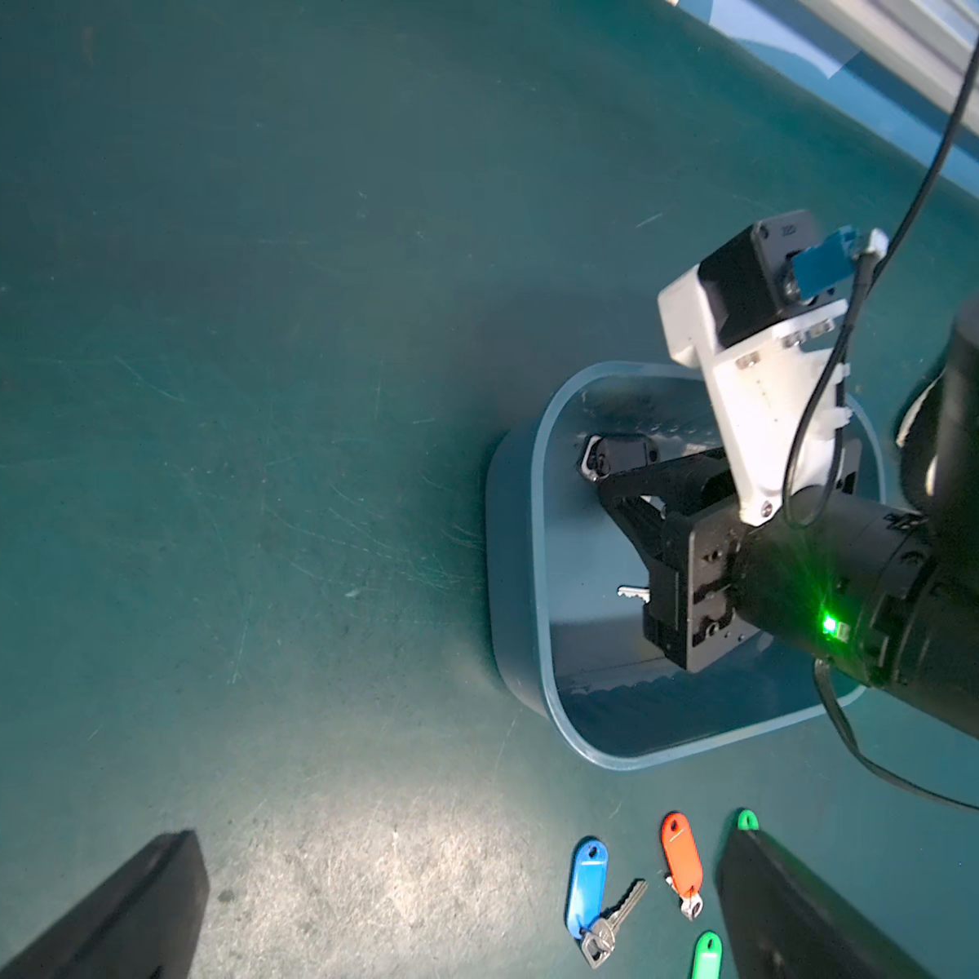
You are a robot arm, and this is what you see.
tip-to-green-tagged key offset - 15.2 centimetres right / 28.9 centimetres down / 12.6 centimetres forward
